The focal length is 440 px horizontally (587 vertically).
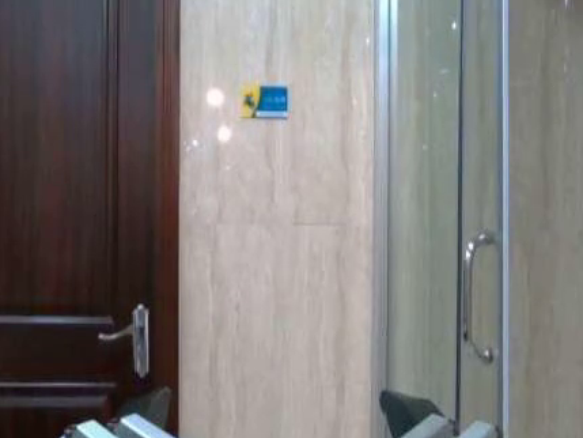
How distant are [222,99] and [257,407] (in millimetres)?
590

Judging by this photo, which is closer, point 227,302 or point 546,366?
point 546,366

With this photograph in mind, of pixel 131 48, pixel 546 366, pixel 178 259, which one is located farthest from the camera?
pixel 131 48

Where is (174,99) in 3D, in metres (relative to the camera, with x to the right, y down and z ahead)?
(-0.290, -0.220, 1.086)

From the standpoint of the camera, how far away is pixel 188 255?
109.4cm

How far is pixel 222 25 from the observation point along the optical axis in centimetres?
113.8

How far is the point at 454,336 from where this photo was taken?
0.796 m

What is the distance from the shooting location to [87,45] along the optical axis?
1.177m

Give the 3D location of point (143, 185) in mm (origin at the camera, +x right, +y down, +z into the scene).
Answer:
(-404, -69, 1180)

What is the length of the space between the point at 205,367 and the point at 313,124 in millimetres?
539

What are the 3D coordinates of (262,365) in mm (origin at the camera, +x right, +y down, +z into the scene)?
(-74, 277, 1107)

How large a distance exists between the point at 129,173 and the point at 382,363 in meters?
0.761

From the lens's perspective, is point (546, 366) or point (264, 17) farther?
point (264, 17)

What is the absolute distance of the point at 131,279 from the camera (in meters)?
1.163

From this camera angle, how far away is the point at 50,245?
113.7 centimetres

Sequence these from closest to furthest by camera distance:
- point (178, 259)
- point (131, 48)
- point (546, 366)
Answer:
point (546, 366)
point (178, 259)
point (131, 48)

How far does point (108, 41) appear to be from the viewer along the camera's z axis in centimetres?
118.5

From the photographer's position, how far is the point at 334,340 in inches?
44.87

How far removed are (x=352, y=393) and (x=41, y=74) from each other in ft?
3.421

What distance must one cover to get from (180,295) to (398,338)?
54.6 cm

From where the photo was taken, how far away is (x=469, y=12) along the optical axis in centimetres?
79.8

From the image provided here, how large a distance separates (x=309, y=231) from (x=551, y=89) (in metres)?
0.553
